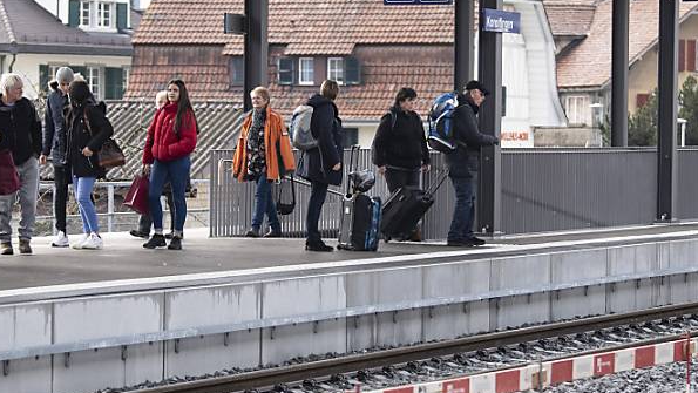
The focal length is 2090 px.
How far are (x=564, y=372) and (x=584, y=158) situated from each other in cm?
1358

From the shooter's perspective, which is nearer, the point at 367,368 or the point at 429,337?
the point at 367,368

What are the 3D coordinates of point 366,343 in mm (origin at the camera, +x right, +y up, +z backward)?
(157, -1314, -18707)

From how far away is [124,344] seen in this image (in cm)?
1553

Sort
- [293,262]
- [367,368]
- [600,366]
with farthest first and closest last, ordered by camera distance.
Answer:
1. [293,262]
2. [367,368]
3. [600,366]

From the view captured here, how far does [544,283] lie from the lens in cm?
2114

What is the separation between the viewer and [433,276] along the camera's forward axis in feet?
63.3

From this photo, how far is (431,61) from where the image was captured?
7975 centimetres

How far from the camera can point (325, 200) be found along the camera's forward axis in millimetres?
23491

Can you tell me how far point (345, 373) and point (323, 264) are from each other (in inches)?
113

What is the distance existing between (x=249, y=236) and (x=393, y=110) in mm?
2628

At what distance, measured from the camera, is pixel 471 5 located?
27.0m

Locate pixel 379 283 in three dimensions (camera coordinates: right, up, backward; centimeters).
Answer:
(27, -77, -1857)

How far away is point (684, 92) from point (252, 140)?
55.8m

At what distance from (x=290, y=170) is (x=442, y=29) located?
188ft

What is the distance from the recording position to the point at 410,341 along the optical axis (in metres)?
19.3

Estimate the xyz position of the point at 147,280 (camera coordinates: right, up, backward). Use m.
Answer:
(-1.61, -0.67, -16.73)

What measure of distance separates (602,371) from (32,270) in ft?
21.1

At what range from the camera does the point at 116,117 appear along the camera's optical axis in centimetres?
6670

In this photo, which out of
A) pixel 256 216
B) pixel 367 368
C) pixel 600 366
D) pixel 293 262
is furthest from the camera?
pixel 256 216

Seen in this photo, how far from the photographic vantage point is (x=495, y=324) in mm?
20638

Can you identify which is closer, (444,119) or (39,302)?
(39,302)
